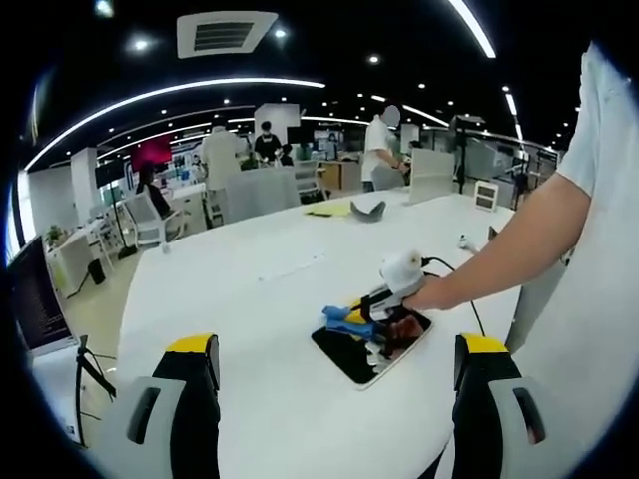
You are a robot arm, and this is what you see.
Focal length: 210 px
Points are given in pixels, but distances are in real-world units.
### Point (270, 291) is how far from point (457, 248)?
Best guess: 69.8 cm.

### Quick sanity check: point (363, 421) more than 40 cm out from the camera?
Nope

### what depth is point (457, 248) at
Around 73.5 cm.

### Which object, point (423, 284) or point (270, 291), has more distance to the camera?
My answer is point (270, 291).

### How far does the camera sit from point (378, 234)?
87.0 cm or so.

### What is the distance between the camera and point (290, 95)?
466.3 cm, roughly.

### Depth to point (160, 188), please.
198.8 cm.

